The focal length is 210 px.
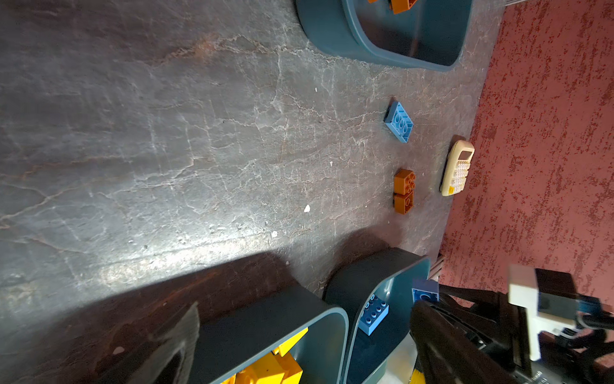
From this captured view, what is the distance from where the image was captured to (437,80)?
40.2cm

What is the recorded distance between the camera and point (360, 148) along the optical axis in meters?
0.29

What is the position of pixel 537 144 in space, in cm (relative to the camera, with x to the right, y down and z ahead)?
(61.3, -11.4, 56.7)

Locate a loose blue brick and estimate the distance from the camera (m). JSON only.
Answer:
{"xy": [398, 122], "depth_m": 0.322}

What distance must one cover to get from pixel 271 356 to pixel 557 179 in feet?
2.52

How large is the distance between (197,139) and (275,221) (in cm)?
10.6

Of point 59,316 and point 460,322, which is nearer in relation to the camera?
point 59,316

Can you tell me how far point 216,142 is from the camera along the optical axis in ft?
0.56

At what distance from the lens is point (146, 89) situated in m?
0.14

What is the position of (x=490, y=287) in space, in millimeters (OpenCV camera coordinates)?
(569, 276, 659)

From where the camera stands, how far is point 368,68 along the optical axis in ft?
0.88

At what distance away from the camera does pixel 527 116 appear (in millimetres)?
578

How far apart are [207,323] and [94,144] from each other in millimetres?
155

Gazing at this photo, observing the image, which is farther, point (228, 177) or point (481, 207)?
point (481, 207)

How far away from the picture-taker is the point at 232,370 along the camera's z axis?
0.15m

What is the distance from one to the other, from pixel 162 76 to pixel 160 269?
0.13 meters

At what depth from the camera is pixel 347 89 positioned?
0.824 feet

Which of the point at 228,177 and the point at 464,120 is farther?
the point at 464,120
